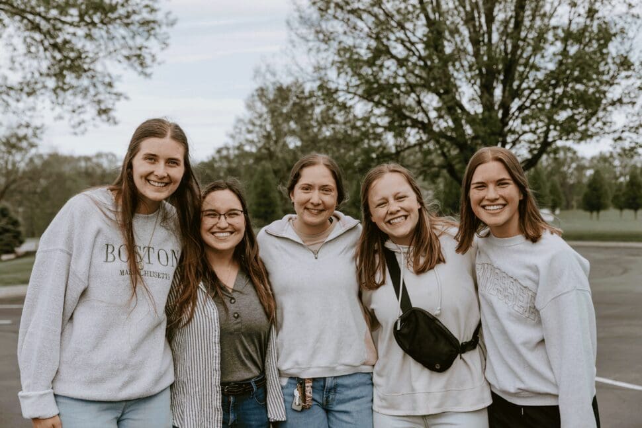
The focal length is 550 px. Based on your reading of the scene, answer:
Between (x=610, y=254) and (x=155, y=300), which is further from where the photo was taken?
(x=610, y=254)

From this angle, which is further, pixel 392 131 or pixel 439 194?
pixel 439 194

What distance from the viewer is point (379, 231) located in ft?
11.0

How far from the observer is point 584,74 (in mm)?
15383

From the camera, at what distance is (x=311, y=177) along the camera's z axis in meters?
3.34

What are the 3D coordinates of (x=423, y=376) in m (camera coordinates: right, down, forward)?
(0.56, 0.89, 3.03)

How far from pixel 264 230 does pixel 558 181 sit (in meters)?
54.3

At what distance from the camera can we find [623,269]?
18578 millimetres

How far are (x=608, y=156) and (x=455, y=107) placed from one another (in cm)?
611

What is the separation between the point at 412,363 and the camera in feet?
10.1

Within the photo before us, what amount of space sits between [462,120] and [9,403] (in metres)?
13.8

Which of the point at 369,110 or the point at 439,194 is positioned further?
the point at 439,194

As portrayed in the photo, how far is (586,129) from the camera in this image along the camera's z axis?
16500 millimetres

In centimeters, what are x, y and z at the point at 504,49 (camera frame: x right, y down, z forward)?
(574, -515, 1719)

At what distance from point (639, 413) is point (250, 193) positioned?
32.6 m

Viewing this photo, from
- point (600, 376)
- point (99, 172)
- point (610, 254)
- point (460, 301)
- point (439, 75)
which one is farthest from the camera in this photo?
point (99, 172)

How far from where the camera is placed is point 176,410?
2.98 meters

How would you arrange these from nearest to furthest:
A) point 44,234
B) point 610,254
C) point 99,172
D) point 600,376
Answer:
point 44,234 < point 600,376 < point 610,254 < point 99,172

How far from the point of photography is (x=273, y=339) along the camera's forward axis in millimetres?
3205

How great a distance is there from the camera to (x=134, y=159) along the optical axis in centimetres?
286

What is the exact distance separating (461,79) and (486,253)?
1482 centimetres

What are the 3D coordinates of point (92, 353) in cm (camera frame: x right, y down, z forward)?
(-108, 66, 260)

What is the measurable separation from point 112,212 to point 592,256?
24466mm
